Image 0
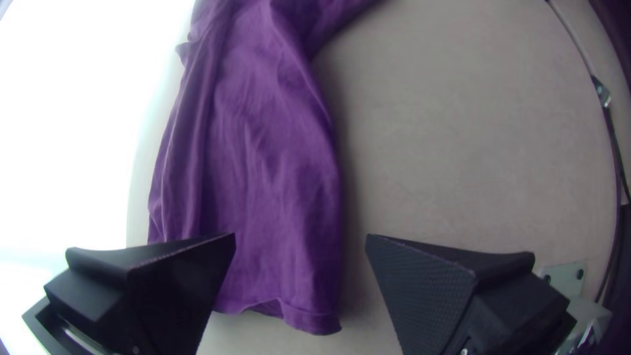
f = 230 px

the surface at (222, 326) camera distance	203 millimeters.
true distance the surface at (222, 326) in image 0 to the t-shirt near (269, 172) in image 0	180 millimeters.
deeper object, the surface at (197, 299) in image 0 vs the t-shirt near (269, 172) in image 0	The t-shirt near (269, 172) in image 0.
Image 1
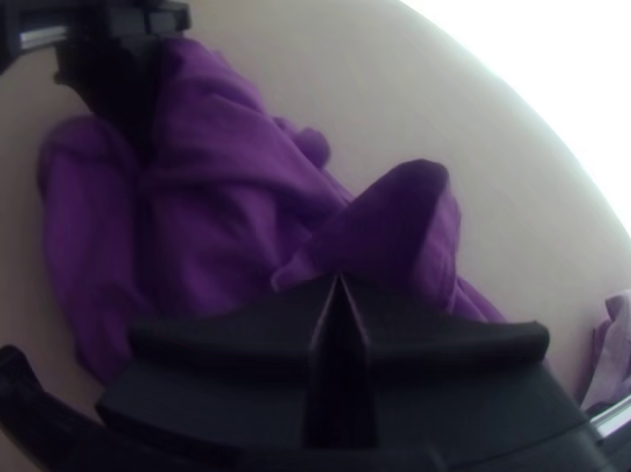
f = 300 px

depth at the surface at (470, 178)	208 millimeters.
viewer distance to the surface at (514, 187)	216 millimeters.
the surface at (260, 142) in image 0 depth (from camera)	193 millimeters.
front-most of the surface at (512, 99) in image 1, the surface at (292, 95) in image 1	The surface at (292, 95) in image 1.
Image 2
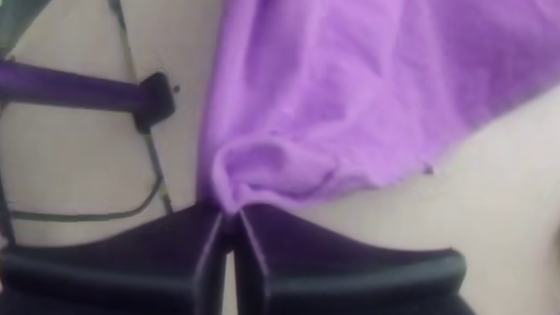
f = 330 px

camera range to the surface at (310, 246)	57 millimeters.
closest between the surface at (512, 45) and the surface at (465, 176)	The surface at (512, 45).
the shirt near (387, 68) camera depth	206 millimeters.
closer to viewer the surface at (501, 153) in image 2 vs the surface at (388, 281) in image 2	The surface at (388, 281) in image 2.
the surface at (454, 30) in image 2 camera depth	195 millimeters.
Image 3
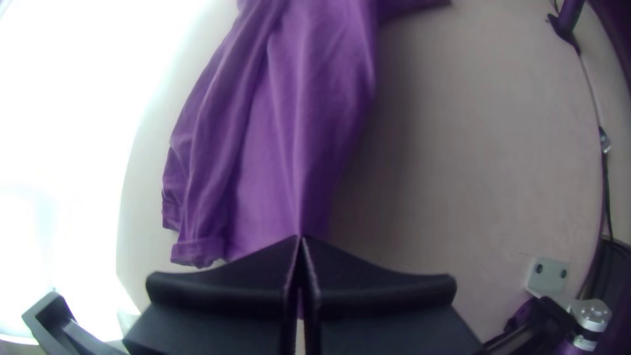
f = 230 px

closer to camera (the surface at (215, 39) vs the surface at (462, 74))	The surface at (462, 74).
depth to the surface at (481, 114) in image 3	137 millimeters.
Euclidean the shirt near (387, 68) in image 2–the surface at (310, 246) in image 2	178 millimeters.
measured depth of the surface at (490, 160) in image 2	208 millimeters.
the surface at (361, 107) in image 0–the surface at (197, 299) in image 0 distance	160 millimeters.
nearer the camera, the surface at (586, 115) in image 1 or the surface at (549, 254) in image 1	The surface at (549, 254) in image 1.
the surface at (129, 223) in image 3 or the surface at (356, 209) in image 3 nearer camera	The surface at (356, 209) in image 3.
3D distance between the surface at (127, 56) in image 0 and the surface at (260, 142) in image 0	695 millimeters.
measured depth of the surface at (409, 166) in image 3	162 millimeters.
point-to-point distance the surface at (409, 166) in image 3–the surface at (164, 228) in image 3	327 millimeters.
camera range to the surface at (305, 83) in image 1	218 millimeters.
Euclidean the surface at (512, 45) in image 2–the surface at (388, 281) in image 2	216 millimeters.
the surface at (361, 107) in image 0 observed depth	161 millimeters.
